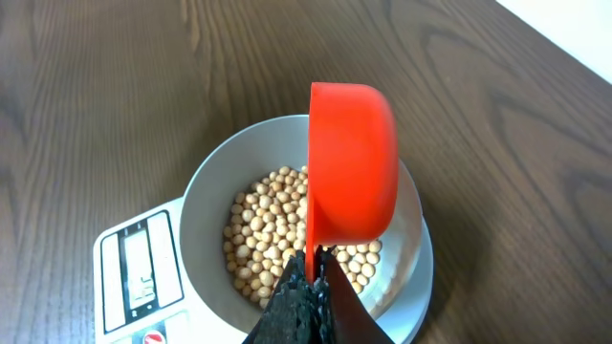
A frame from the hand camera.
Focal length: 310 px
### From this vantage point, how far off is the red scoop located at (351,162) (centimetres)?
9.6 centimetres

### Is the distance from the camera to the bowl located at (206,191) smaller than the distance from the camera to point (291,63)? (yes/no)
Yes

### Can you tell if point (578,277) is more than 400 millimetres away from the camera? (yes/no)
No

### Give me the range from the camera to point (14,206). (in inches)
10.5 inches

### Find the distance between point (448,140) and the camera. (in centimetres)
26.7 centimetres

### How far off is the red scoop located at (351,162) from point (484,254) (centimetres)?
17.5 centimetres

